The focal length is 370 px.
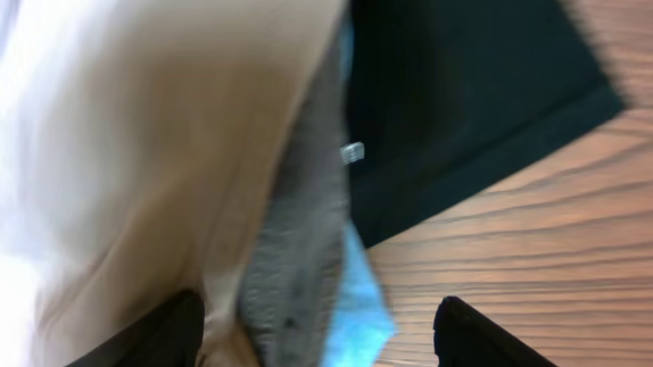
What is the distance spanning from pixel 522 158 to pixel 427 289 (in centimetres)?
7.2

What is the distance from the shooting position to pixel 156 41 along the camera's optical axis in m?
0.088

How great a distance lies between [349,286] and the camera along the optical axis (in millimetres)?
156

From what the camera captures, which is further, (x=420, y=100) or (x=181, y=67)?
(x=420, y=100)

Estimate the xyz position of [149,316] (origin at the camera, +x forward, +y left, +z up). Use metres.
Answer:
(0.075, 0.036, -0.027)

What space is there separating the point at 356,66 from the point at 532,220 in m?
0.104

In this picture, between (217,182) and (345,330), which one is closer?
(217,182)

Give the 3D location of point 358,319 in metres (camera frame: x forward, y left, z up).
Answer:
(0.167, -0.015, -0.061)

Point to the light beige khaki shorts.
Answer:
(126, 143)

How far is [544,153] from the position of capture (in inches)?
6.25

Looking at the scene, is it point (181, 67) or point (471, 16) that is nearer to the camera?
point (181, 67)

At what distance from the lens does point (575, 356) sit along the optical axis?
0.178m

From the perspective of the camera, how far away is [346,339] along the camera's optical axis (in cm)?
17.1

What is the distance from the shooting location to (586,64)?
150 millimetres

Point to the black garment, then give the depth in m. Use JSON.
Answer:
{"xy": [456, 99], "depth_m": 0.151}

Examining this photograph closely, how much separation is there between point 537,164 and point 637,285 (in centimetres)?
7.6

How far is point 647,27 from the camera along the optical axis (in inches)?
5.88

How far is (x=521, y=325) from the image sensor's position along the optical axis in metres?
0.176
